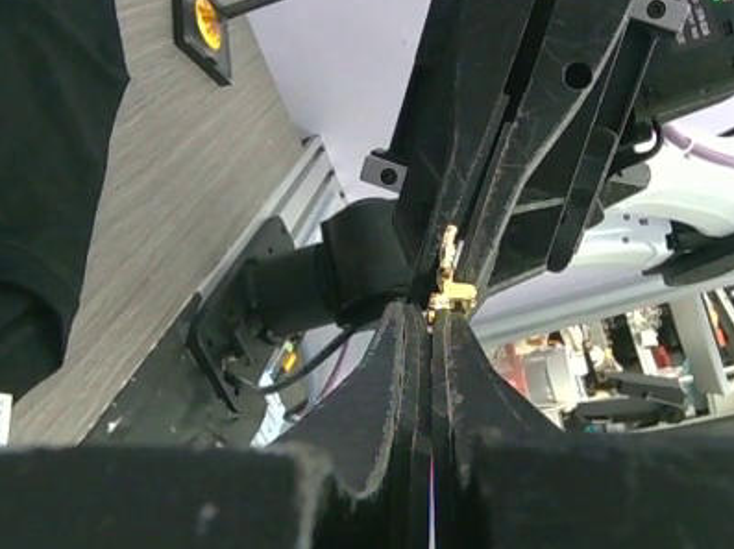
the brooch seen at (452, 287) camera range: 161 millimetres
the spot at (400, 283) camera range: 499 millimetres
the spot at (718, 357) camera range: 1034 millimetres
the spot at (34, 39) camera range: 400 millimetres
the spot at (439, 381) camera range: 101 millimetres
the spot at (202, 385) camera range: 484 millimetres
